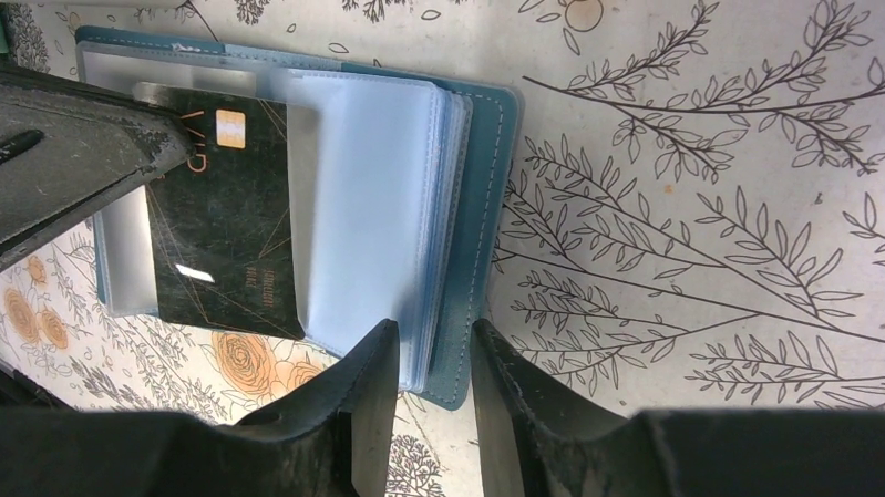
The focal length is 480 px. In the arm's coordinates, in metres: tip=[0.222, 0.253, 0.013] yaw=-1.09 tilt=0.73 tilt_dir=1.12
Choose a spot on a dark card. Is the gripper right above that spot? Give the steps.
Dark card: at (218, 199)
Going straight down, the gripper lands at: (437, 326)
Gap right in the picture: about -0.072 m
Gap up in the picture: about 0.037 m
Picture right, in the arm's axes = (cos(yaw), sin(yaw)) = (cos(-1.09), sin(-1.09)) = (0.462, -0.887)
Picture up, in the arm's axes = (-sin(yaw), cos(yaw)) = (0.887, 0.462)
Move = gap right * picture right + gap up * picture up = -0.072 * (0.462, -0.887) + 0.037 * (0.887, 0.462) = (0.000, 0.081) m
Goal = tip + move = (0.222, 0.253) + (0.000, 0.081) = (0.222, 0.334) m
Length of the move = sqrt(0.000^2 + 0.081^2) = 0.081 m
Lined up (within 0.02 m)? 0.081 >= 0.02, so no
